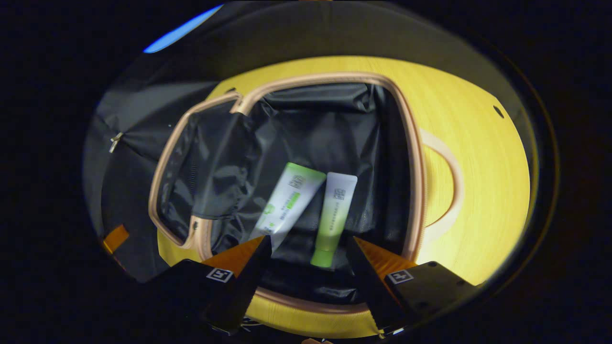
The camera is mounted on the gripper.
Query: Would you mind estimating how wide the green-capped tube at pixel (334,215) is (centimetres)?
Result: 2.8 centimetres
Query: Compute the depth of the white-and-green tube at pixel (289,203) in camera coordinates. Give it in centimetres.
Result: 17.4 centimetres
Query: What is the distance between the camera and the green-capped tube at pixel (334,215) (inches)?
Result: 6.2 inches
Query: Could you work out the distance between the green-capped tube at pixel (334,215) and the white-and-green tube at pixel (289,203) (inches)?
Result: 2.2 inches
